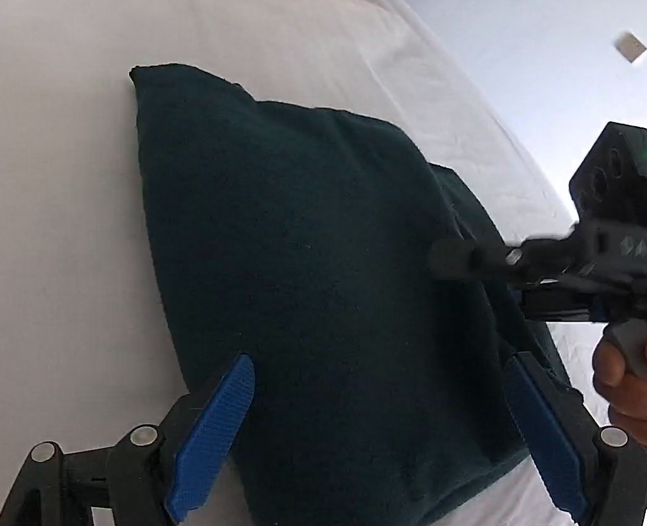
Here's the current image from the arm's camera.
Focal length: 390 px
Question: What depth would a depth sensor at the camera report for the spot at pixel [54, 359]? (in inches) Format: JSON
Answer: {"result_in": 5.3}

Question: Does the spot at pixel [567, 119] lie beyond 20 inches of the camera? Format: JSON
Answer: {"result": true}

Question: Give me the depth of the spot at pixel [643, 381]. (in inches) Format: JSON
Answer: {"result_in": 5.2}

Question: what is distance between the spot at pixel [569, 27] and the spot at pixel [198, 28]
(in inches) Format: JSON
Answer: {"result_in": 63.5}

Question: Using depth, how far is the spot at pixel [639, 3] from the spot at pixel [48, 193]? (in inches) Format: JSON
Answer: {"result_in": 72.2}

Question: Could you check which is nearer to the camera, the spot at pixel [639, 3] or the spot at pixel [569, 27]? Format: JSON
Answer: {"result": "spot at pixel [639, 3]"}

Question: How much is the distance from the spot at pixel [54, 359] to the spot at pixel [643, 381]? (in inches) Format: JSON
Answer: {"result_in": 10.5}

